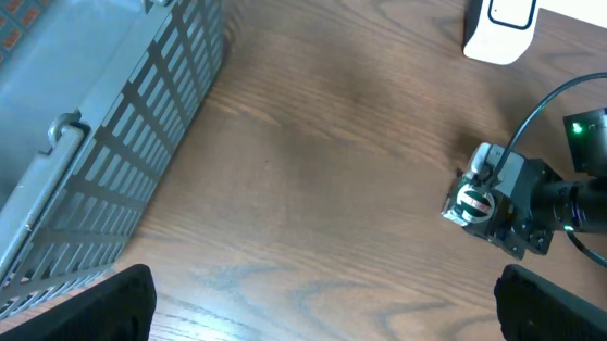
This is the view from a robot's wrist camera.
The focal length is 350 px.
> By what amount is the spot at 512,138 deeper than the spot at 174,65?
Roughly 74mm
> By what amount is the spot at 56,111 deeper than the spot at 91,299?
Roughly 399mm
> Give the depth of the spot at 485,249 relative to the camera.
Roughly 493mm
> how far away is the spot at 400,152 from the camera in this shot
Roughly 516mm
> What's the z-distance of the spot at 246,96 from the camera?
Roughly 517mm
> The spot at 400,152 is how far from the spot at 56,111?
Roughly 475mm
